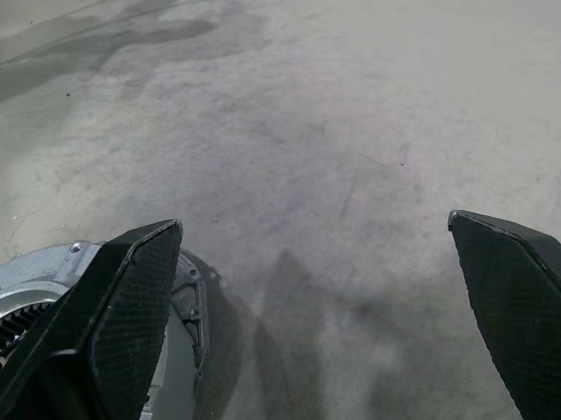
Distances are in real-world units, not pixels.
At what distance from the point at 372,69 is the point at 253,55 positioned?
8.5cm

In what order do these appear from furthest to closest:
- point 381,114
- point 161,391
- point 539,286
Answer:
point 381,114 → point 161,391 → point 539,286

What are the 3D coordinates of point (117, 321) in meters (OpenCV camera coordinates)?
(-0.027, 0.018, 0.065)

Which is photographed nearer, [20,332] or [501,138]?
[20,332]

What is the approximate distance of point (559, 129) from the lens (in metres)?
0.181

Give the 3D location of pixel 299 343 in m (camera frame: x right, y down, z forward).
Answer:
(0.007, 0.047, 0.138)

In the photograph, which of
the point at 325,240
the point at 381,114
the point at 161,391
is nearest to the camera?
the point at 161,391

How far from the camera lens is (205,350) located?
133 millimetres

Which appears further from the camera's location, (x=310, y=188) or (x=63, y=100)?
(x=63, y=100)

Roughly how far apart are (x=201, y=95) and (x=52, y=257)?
152mm

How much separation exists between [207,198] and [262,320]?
0.070m

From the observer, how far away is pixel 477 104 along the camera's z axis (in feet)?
0.660

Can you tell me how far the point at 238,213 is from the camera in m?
0.182

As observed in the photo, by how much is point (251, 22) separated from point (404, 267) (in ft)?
0.792

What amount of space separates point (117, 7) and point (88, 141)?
8.49 inches

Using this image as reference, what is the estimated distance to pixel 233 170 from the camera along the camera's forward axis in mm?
200

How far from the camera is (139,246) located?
7.9 cm

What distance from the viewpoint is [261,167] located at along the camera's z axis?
0.198m

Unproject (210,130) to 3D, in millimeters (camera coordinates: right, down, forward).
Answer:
(-40, -45, 224)

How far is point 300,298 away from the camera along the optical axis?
0.491 feet

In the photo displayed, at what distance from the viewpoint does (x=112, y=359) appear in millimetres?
64

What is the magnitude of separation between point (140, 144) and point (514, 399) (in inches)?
8.26
